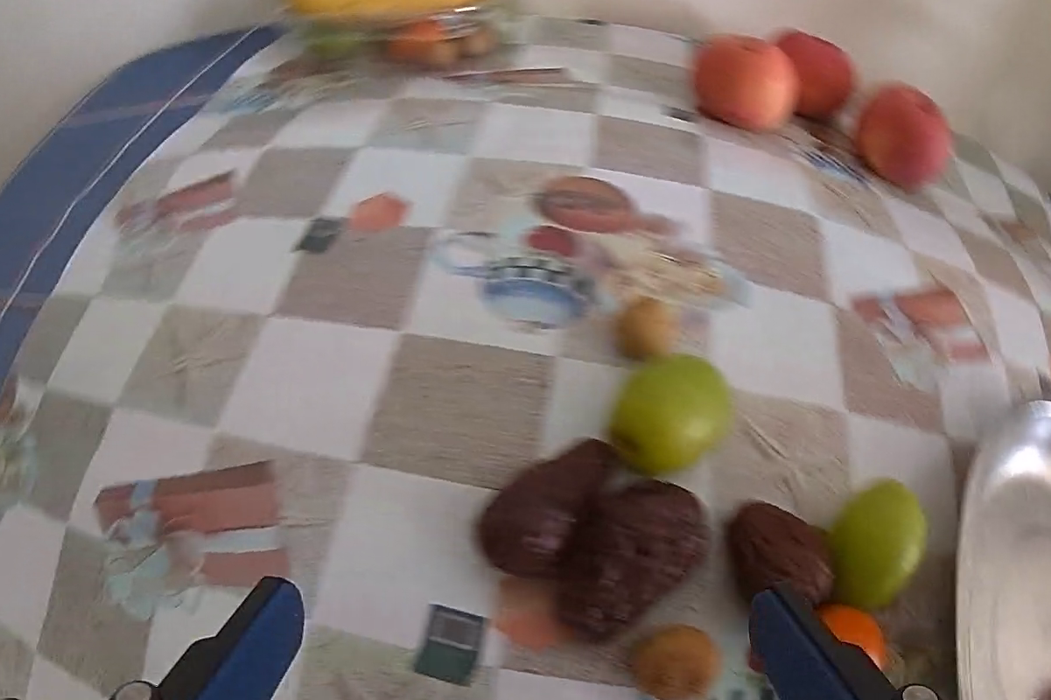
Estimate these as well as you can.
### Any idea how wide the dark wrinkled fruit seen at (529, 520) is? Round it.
2 centimetres

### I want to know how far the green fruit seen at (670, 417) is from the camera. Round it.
17 centimetres

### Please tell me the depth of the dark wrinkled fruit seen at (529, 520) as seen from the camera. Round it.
15 centimetres

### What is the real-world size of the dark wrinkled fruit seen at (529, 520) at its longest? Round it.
5 centimetres

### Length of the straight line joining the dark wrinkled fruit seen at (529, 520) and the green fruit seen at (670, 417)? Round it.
5 centimetres

